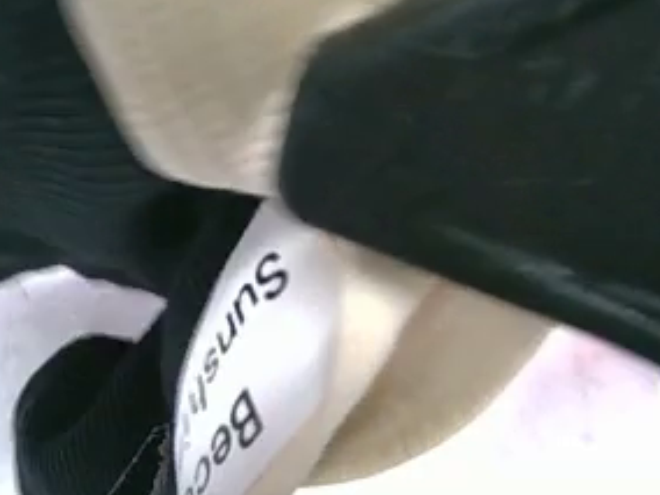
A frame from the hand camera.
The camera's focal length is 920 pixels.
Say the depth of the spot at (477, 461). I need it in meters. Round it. 0.34
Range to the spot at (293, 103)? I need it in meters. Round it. 0.06
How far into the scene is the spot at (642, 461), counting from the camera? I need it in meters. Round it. 0.36
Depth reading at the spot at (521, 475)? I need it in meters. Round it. 0.34
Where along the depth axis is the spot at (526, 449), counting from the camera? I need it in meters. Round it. 0.35
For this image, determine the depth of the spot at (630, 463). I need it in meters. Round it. 0.36
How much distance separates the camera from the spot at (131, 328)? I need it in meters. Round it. 0.32
